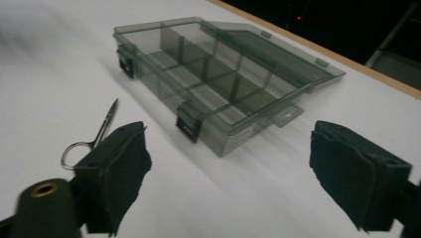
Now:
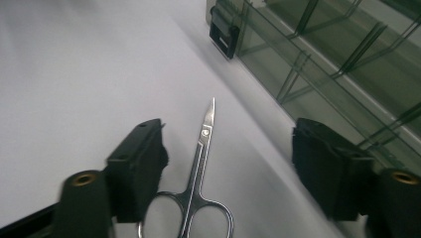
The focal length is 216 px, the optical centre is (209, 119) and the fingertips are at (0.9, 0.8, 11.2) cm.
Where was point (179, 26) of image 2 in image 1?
[100, 62]
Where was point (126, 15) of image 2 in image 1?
[63, 57]
